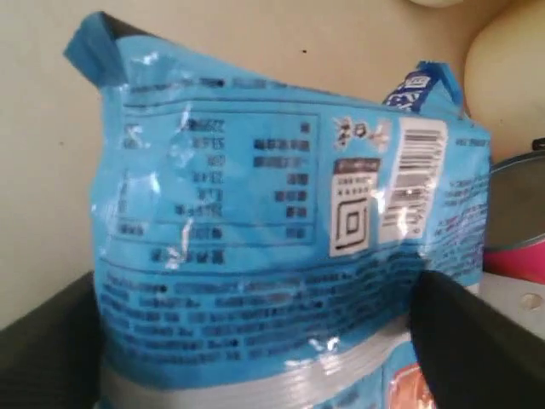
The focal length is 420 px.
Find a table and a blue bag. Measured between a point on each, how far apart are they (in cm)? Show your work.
Table: pixel (43, 169), depth ≈ 12.3 cm
Blue bag: pixel (255, 197), depth ≈ 8.4 cm
Offset across the image ≈ 6.4 cm
Depth offset = 12.3 − 8.4 = 3.9 cm
Straight-line distance = √(offset across the image² + depth offset²) = √(6.4² + 3.9²) = 7.5 cm
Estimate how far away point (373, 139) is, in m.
0.093
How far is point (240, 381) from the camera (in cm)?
8.8
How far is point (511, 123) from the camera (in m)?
0.222
